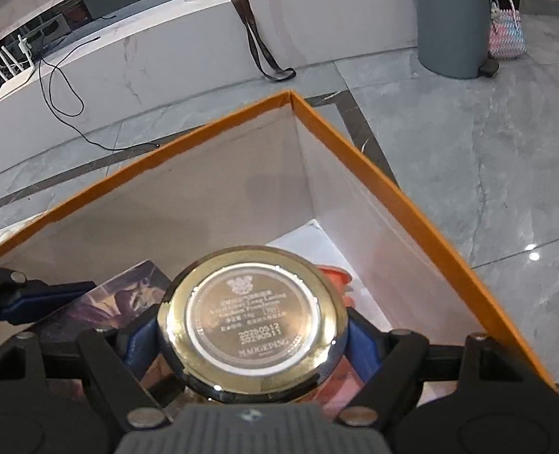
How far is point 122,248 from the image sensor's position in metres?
0.203

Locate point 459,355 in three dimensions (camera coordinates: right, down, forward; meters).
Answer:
(0.049, 0.034, 0.085)

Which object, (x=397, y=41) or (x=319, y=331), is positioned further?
(x=397, y=41)

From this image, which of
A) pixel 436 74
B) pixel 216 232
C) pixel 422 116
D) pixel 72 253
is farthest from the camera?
pixel 436 74

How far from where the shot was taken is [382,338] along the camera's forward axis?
0.335ft

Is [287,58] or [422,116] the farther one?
[287,58]

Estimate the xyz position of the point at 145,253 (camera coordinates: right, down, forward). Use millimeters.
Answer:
(-83, 17, 215)

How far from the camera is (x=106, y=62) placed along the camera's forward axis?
3.326 feet

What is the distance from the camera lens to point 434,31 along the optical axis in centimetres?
91.5

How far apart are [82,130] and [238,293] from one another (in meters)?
1.360

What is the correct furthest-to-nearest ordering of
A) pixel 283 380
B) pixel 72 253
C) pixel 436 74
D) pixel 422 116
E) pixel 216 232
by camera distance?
1. pixel 436 74
2. pixel 422 116
3. pixel 216 232
4. pixel 72 253
5. pixel 283 380

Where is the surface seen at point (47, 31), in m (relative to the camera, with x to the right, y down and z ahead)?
(-0.883, -0.766, 1.039)

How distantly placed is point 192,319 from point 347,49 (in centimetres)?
121.1

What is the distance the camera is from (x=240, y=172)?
20.5cm

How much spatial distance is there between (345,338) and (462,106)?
101.6 cm

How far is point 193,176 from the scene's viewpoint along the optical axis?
19.2cm

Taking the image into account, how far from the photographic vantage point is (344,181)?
0.589 feet

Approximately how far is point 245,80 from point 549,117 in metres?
0.999

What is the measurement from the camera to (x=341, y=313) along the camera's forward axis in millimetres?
118

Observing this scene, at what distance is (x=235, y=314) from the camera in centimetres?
11.6

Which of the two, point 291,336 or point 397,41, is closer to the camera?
point 291,336

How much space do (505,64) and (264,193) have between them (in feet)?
4.068

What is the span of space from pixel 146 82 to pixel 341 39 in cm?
67.5
